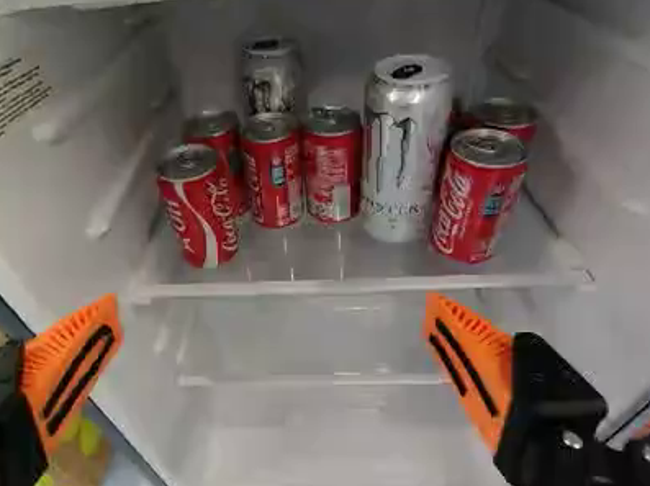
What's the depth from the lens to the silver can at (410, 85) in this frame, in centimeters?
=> 27.1
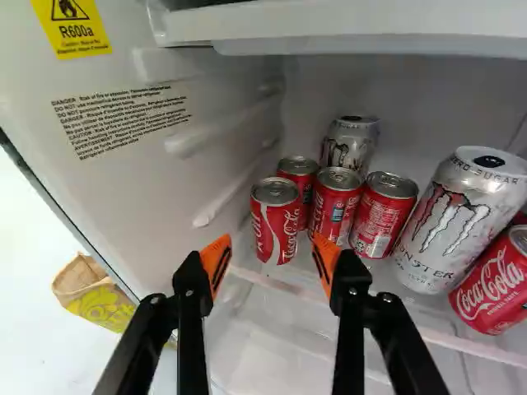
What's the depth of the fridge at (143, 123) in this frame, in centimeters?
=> 13.4
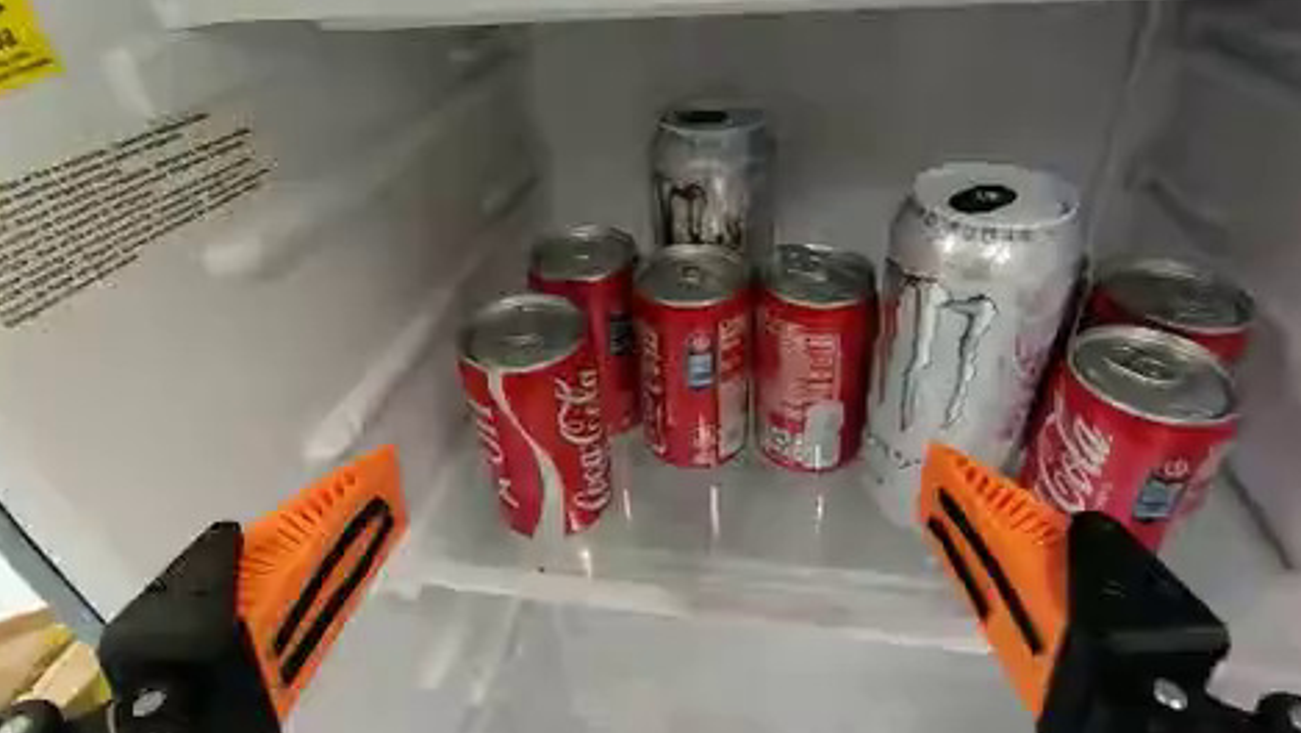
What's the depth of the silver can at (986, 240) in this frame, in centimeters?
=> 22.0
